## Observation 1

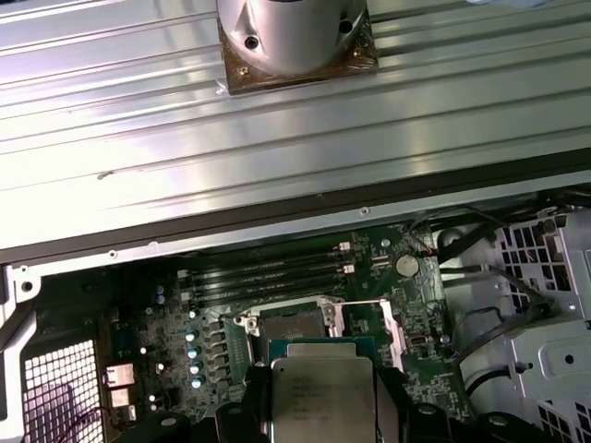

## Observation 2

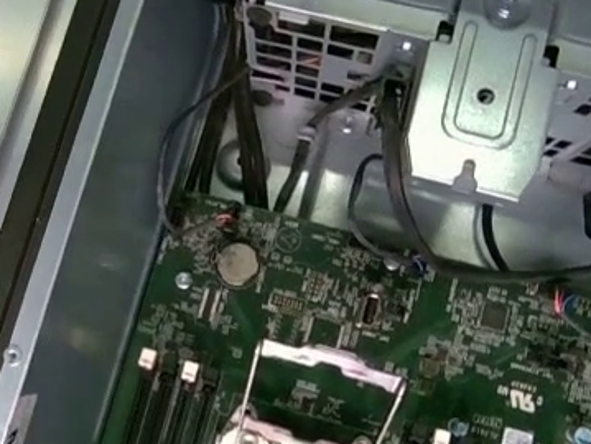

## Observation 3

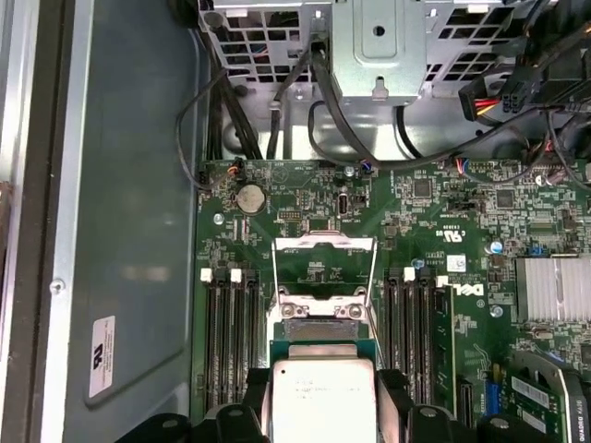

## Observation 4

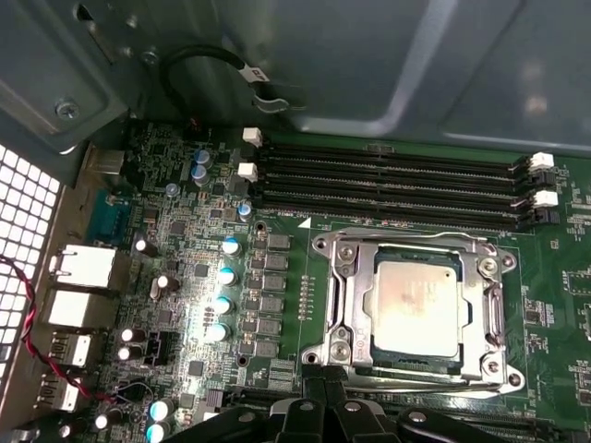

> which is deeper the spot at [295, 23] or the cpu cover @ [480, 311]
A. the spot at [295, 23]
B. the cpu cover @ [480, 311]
B
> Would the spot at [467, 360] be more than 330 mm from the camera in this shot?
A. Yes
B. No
B
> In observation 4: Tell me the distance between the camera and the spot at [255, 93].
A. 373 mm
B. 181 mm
B
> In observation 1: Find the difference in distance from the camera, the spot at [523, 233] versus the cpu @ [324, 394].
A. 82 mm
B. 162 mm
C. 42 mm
B
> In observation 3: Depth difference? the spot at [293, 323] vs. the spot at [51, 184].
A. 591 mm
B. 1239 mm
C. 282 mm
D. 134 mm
D
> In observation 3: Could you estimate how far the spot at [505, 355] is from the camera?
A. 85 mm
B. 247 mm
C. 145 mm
B
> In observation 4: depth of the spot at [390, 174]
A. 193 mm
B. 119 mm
A
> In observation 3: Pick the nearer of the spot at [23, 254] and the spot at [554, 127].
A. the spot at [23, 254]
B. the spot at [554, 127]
A
